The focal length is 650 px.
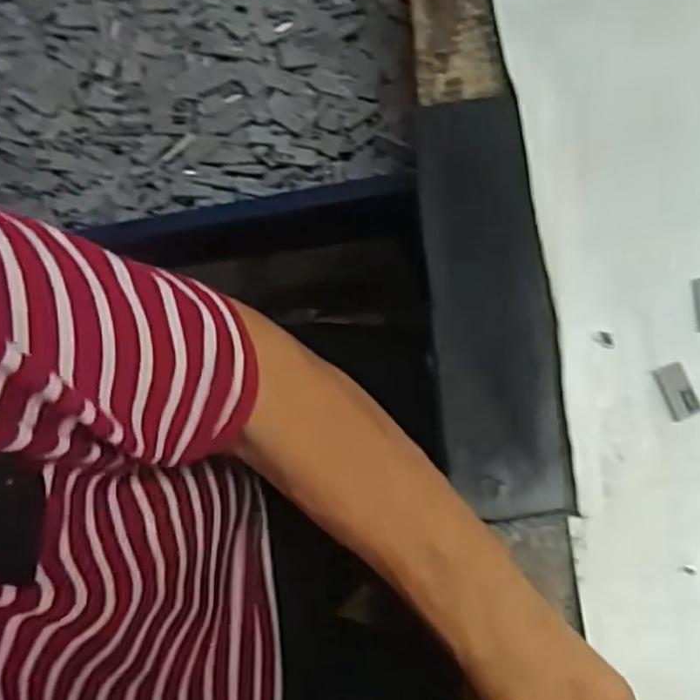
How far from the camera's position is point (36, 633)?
0.226 metres

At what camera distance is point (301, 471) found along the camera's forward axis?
256mm

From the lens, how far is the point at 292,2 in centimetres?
58.0

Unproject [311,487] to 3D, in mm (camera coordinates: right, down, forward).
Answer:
(-12, 55, 255)

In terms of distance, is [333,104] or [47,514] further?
[333,104]

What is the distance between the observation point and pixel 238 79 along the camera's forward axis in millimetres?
540

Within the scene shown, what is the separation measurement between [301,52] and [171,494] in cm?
38.0

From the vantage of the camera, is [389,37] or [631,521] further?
[389,37]

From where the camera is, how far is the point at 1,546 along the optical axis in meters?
0.227

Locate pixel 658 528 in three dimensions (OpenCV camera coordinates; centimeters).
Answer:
(14.4, 8.4, 27.1)

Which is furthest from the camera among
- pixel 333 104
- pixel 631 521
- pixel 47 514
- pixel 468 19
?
pixel 333 104

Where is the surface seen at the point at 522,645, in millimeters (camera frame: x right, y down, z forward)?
(64, 111, 222)

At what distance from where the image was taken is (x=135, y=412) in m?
0.228

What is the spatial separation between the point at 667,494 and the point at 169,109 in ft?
1.525

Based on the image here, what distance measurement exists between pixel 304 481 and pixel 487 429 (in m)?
0.091

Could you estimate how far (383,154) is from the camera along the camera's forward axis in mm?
522

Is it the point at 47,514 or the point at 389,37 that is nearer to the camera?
the point at 47,514

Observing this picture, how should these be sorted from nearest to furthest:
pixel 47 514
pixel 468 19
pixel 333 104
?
pixel 47 514 < pixel 468 19 < pixel 333 104

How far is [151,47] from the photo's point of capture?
0.593m

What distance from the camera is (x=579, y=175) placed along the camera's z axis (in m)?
0.334

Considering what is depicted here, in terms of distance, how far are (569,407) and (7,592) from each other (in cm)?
22.5

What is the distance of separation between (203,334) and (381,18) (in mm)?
399

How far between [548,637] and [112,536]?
16.4 cm
